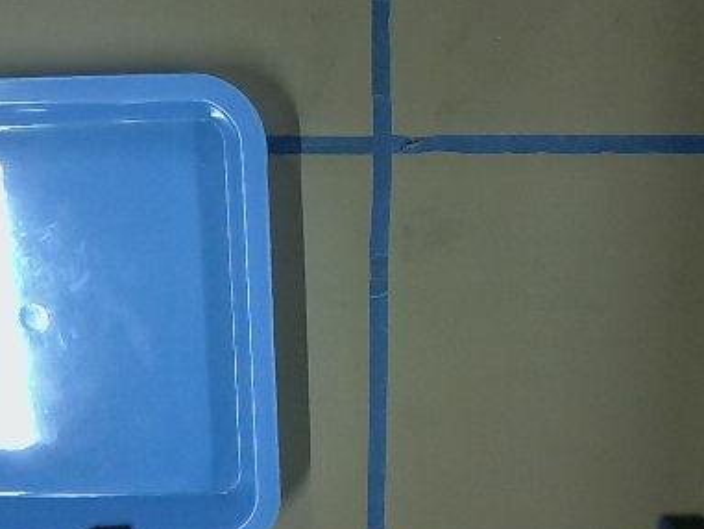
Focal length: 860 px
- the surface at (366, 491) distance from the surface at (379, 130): 21 cm.
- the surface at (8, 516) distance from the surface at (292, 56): 31 cm.
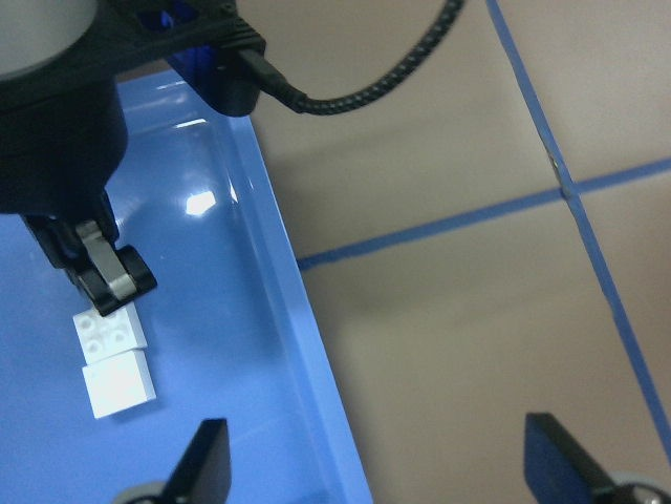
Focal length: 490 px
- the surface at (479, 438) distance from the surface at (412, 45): 29 cm.
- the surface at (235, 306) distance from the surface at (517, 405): 20 cm.
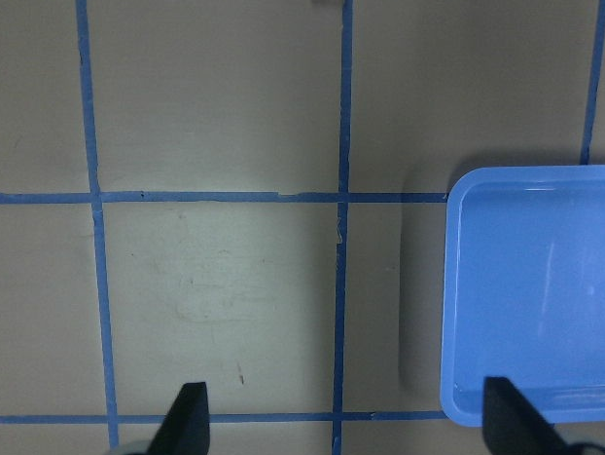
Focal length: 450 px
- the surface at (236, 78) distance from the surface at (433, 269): 27 cm.
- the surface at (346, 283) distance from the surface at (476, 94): 22 cm.
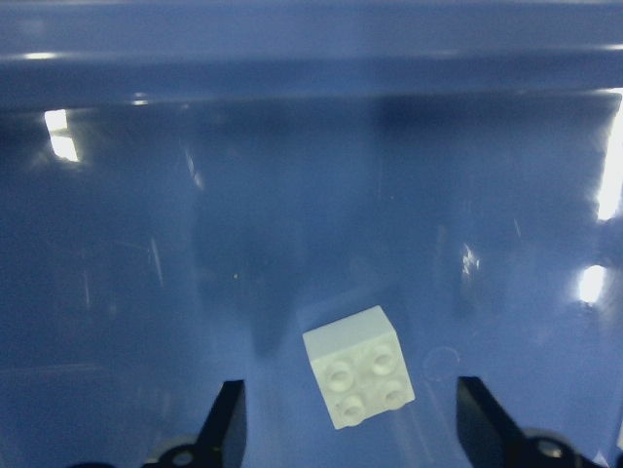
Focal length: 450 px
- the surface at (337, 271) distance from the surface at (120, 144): 9 cm.
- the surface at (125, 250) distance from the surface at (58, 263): 2 cm.
